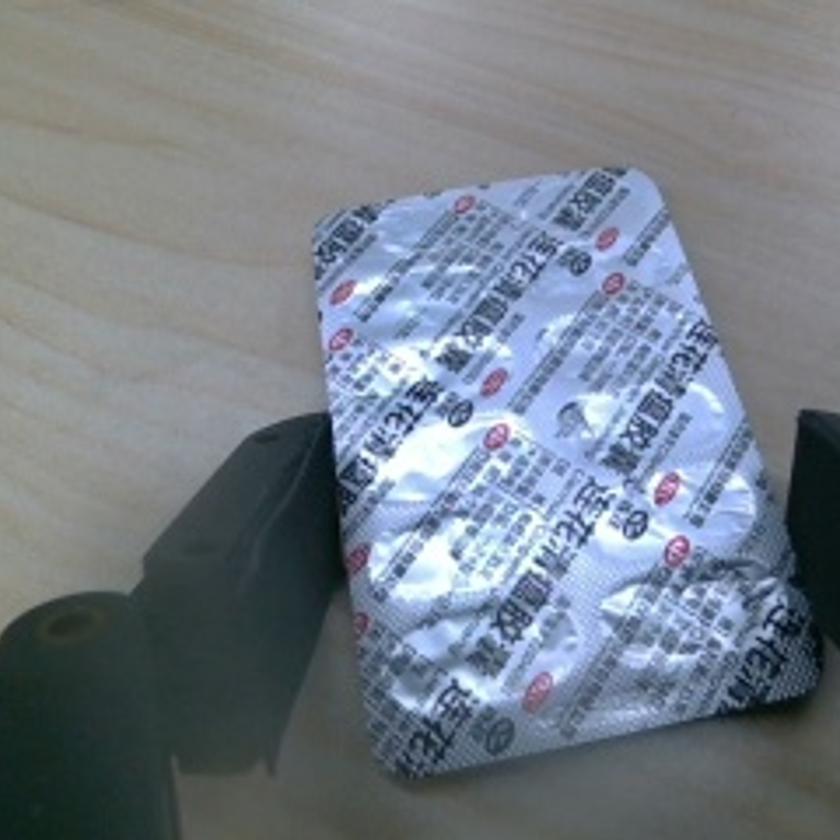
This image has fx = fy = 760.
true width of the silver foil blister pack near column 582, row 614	4.9 cm.
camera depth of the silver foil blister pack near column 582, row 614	9.4 cm.
